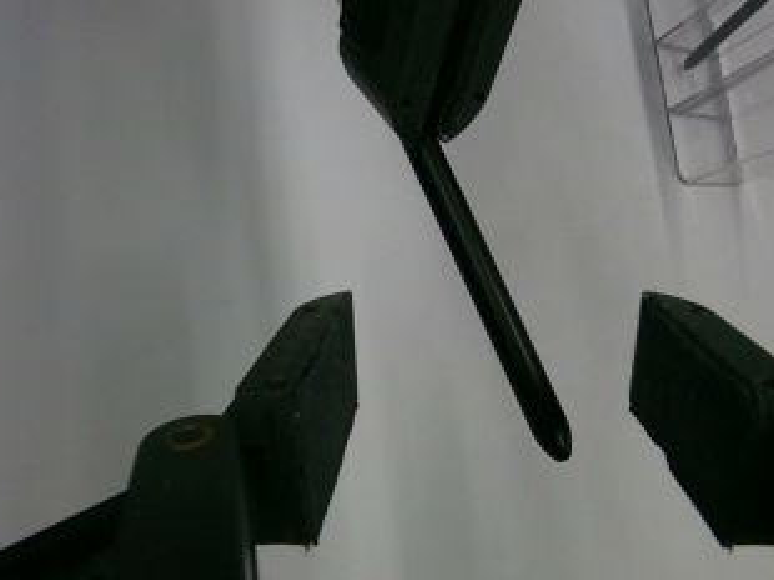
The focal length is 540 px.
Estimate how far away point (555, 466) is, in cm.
24.5
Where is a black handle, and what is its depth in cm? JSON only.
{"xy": [548, 418], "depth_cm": 11.0}
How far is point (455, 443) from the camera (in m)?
0.23
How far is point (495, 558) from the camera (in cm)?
22.5
